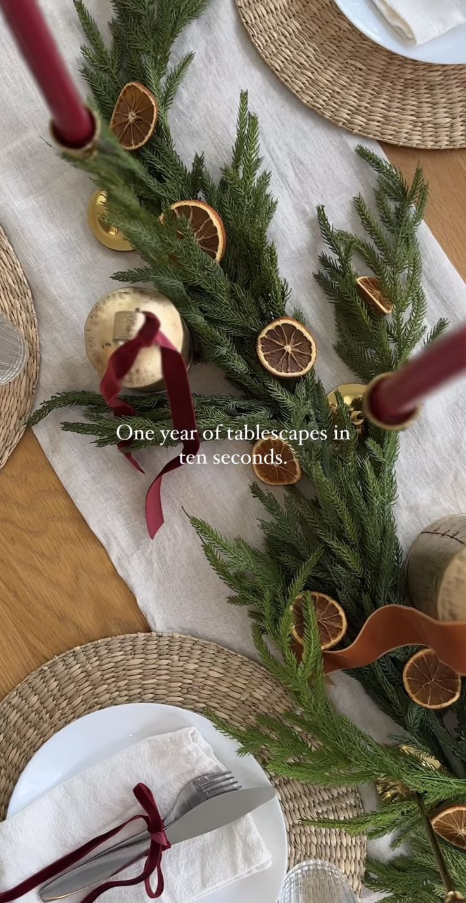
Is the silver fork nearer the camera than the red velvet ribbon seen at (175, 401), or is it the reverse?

The red velvet ribbon

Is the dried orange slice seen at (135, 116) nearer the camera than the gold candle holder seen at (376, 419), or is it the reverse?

The gold candle holder

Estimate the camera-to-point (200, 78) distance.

93.7cm

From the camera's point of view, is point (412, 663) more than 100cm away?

No

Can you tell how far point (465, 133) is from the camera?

91.8cm

